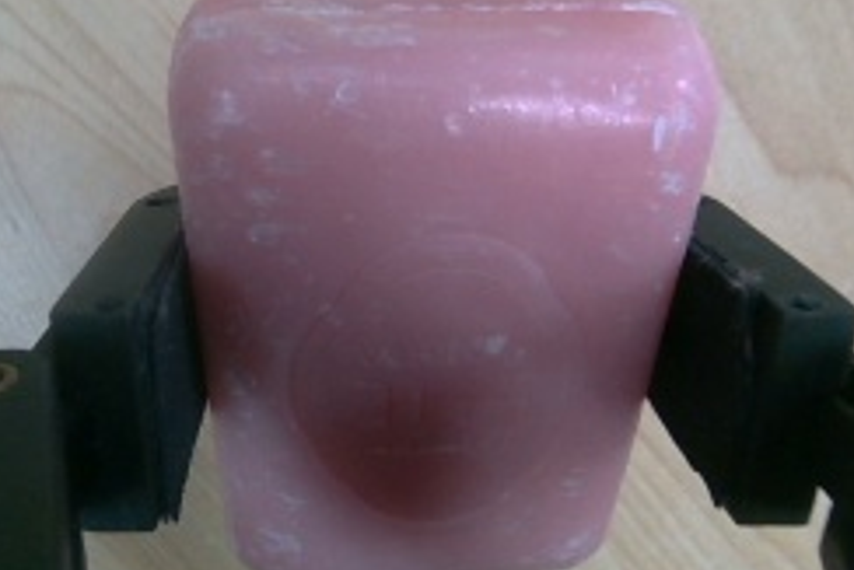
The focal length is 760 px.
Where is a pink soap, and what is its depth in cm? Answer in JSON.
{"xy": [442, 134], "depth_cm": 6.3}
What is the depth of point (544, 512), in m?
0.087
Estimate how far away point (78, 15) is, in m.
0.128
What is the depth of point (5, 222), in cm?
13.8
